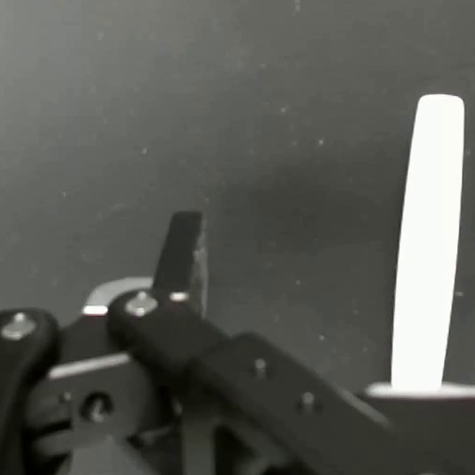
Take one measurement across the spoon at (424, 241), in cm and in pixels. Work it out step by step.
Actual size ≈ 1.4 cm
Edges: (399, 240), (458, 244)
Size in pixels = √((458 − 399)² + (244 − 240)²) = 59 px
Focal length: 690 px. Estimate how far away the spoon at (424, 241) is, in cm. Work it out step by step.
Depth = focal length × actual size ÷ size in pixels = 690 × 1.4 ÷ 59 = 16.4 cm
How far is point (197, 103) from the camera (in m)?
0.17
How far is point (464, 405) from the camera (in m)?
0.09
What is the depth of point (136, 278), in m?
0.18
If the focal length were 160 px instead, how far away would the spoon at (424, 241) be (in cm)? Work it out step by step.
Depth = focal length × actual size ÷ size in pixels = 160 × 1.4 ÷ 59 = 3.8 cm
